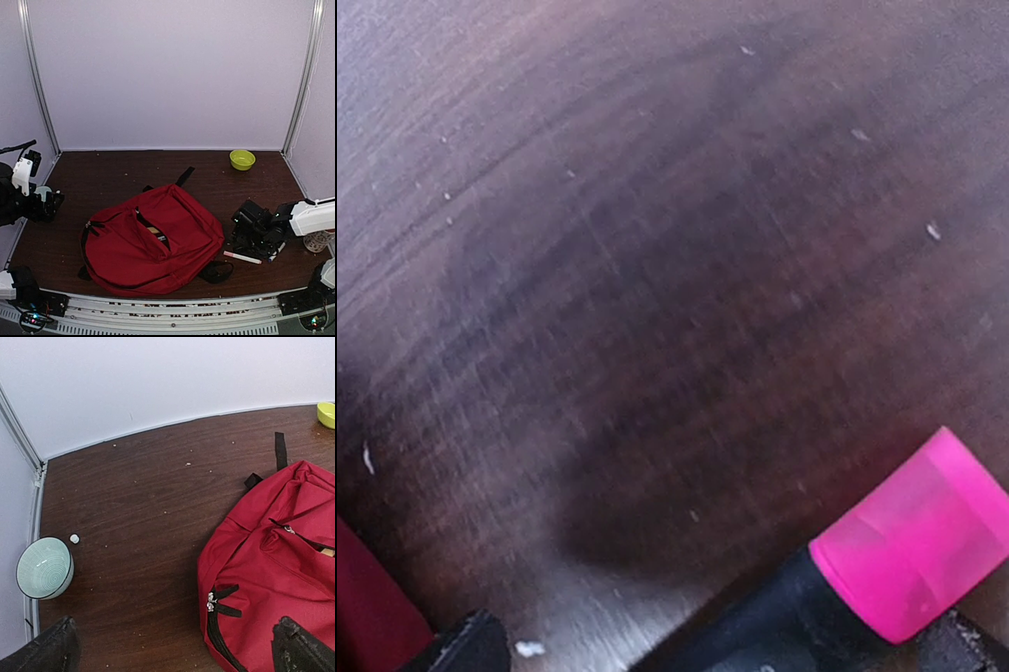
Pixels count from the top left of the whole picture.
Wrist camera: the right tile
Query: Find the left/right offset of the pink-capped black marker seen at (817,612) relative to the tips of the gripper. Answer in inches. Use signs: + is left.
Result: -0.7
